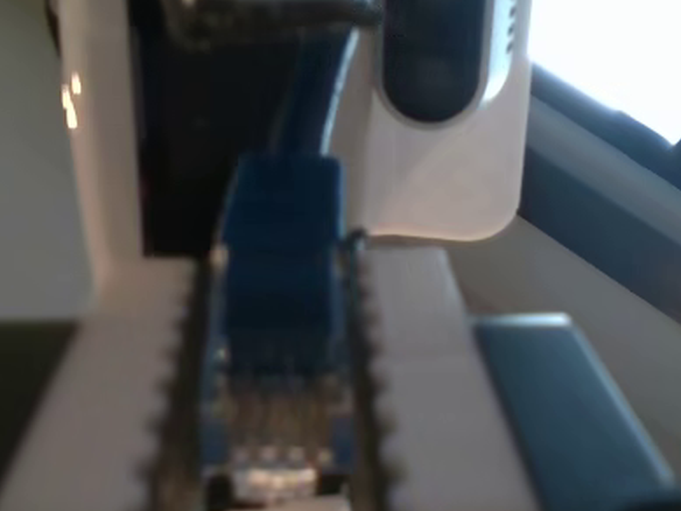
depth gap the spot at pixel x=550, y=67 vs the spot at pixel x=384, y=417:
3248 mm
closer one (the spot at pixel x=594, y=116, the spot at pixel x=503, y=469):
the spot at pixel x=503, y=469
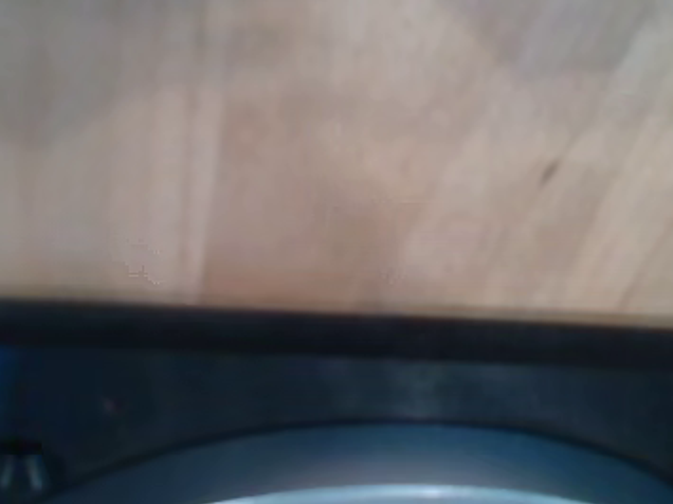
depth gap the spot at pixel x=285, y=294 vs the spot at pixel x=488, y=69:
23 mm
